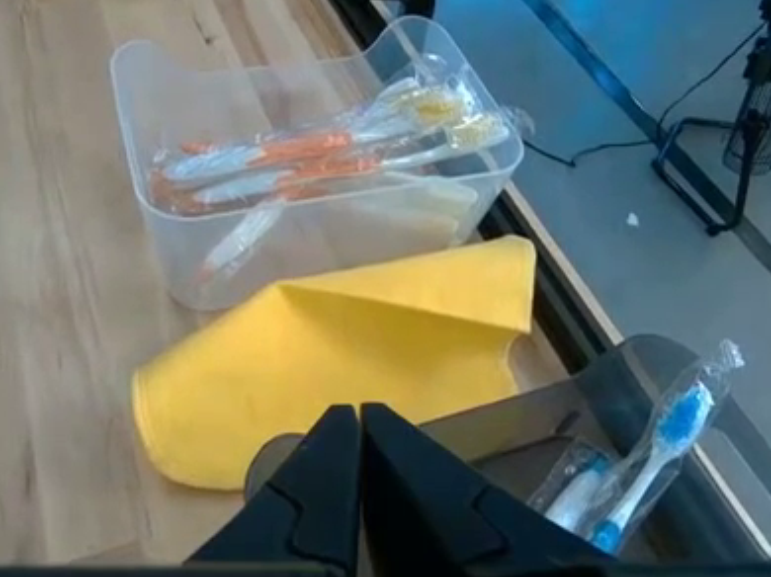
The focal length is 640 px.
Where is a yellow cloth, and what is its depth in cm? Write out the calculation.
Location: (392, 332)
Opposite edges: (140, 426), (530, 292)
Apparent span = √((530 − 140)² + (426 − 292)²) = 412 px
Real span ≈ 20.2 cm
Depth = focal length × real span / apparent span = 640 × 20.2 / 412 = 31.4 cm
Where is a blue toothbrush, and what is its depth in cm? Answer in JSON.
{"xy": [681, 425], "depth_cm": 24.4}
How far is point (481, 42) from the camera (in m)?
2.166
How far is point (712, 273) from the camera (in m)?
1.629
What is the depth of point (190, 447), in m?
0.286
